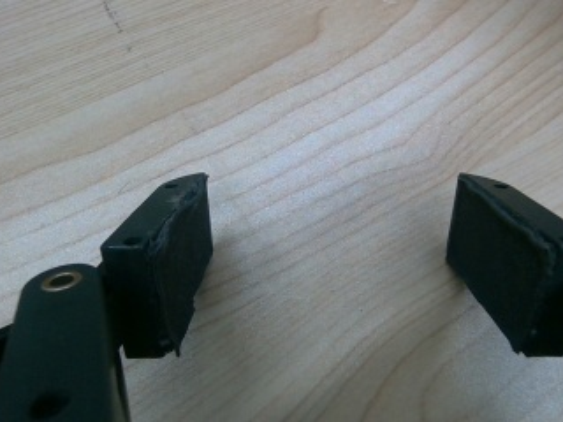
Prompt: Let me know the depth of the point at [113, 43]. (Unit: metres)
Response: approximately 0.142 m

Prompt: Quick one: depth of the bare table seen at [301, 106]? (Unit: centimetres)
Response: approximately 12.6 cm

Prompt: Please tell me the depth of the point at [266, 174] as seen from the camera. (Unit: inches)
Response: approximately 4.5 in

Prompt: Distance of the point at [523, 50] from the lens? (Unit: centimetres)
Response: approximately 13.4 cm

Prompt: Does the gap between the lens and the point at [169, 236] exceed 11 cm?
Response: nope

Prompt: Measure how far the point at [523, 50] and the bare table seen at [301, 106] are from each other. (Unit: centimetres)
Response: approximately 8.6 cm

